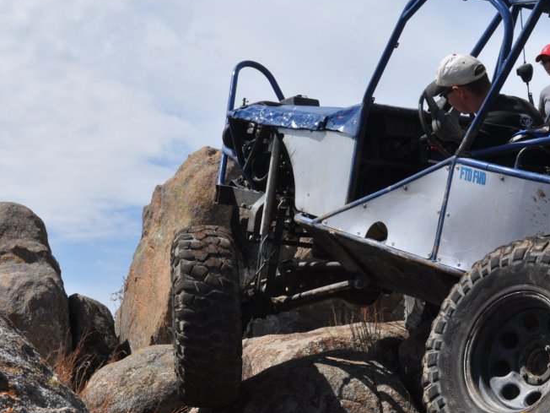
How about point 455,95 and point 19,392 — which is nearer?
point 19,392

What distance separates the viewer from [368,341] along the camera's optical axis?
7.21 metres

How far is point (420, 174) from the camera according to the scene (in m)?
5.64

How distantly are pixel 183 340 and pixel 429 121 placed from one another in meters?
1.98

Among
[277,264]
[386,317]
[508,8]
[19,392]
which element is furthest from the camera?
[386,317]

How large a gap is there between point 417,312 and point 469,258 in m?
2.11

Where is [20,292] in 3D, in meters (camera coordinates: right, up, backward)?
(-2.79, -0.95, -11.08)

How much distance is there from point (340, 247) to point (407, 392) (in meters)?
0.97

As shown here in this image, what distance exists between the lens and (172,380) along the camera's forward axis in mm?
7059

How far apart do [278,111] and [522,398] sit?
3.10 m

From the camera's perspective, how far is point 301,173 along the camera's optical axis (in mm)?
6728

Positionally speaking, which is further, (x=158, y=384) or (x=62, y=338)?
(x=62, y=338)

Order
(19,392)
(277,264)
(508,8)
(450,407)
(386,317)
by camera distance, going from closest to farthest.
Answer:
(19,392) < (450,407) < (508,8) < (277,264) < (386,317)

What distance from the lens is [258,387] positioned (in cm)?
646

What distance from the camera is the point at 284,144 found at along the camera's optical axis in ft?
22.9

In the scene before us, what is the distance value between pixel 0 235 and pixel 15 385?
438 inches

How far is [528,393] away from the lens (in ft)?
14.9

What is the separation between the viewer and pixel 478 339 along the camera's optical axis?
15.6 ft

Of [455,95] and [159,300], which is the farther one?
[159,300]

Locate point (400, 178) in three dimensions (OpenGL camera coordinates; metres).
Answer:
(0.80, 0.18, -6.67)

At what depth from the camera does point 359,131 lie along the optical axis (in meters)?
6.28

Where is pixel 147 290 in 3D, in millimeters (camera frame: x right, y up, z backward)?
(-1369, -905, -10917)

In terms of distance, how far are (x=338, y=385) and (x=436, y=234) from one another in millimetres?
1239
